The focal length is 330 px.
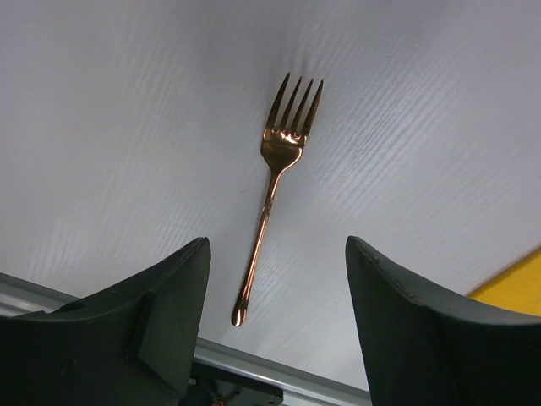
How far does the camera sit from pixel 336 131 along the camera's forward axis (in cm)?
17.9

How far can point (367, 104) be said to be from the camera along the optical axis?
170mm

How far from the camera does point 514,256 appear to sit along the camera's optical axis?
229mm

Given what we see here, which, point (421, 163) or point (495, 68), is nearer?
point (495, 68)

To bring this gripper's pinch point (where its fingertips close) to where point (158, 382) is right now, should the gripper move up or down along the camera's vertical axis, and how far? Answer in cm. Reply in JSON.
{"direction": "down", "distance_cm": 2.9}

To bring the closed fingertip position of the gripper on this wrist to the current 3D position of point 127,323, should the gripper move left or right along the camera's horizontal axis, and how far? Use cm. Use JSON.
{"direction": "left", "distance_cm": 3.2}

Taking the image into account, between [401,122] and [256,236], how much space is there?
113 millimetres

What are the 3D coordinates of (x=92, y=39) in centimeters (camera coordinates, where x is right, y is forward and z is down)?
(-8.6, 15.4, -7.7)

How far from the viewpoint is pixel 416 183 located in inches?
7.77

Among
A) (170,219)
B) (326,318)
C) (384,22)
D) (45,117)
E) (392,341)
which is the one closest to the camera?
(392,341)

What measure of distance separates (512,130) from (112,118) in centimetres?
21.6

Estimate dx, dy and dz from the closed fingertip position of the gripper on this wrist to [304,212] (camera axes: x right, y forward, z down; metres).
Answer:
(0.018, 0.062, -0.013)

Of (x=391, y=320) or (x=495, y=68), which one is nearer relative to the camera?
(x=391, y=320)

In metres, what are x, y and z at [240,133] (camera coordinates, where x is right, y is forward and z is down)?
(-0.019, 0.180, -0.038)

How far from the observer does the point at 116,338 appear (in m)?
0.065

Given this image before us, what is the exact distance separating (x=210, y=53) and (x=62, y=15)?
0.223 ft

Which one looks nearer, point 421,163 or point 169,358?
point 169,358

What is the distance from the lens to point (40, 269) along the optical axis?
0.247 meters

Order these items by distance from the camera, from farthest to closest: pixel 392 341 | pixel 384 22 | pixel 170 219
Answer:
1. pixel 170 219
2. pixel 384 22
3. pixel 392 341

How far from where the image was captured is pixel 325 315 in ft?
0.892

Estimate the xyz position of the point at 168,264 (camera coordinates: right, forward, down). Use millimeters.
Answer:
(-35, 109, 20)

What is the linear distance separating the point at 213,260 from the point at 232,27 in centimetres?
15.1

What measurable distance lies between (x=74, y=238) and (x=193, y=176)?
0.104 metres

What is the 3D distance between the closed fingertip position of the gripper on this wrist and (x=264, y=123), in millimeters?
68

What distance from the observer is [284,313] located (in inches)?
10.68

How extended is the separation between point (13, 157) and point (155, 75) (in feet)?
0.343

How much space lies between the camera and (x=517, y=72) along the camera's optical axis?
0.159 m
